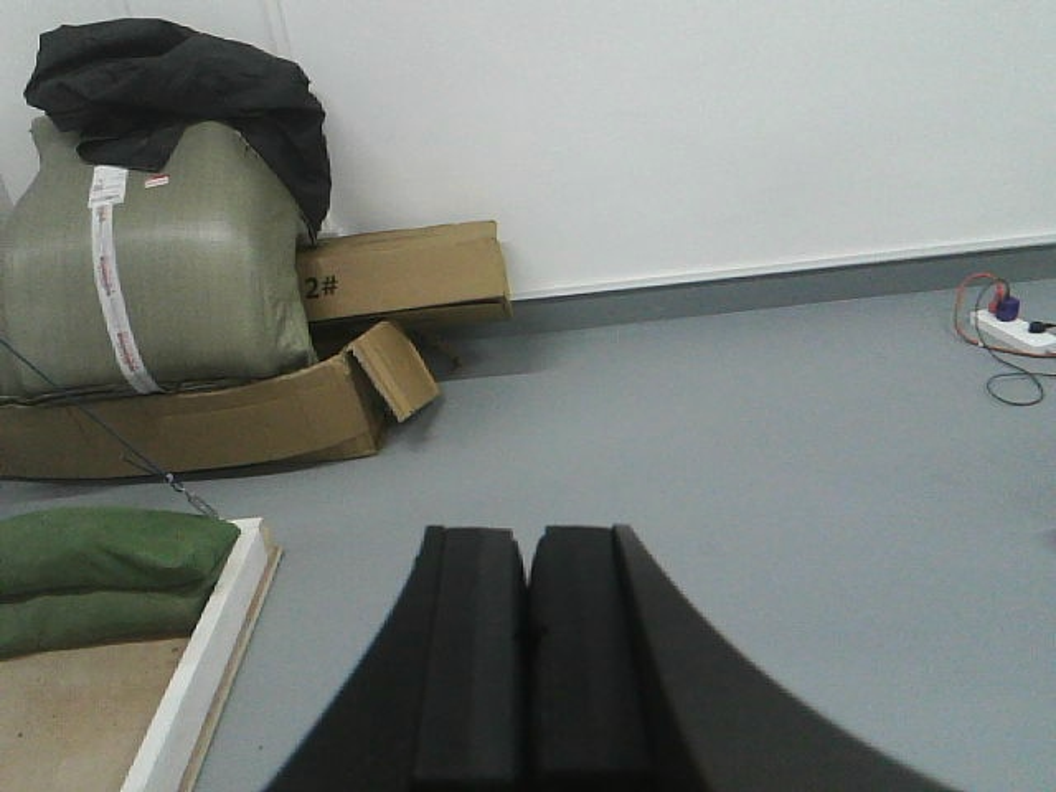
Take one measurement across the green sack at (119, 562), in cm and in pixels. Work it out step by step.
Actual size ~ 21.4 cm
Edges: (119, 509), (119, 639)
Size in the image = 639 - 509 = 130 px
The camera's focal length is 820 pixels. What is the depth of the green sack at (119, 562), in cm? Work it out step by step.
Distance = focal length * actual size / size in the image = 820 * 21.4 / 130 = 135.0 cm
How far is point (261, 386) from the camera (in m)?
1.690
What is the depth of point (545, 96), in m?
2.007
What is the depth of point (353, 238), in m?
2.104
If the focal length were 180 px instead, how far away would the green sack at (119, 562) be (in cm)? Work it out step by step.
Distance = focal length * actual size / size in the image = 180 * 21.4 / 130 = 29.6 cm
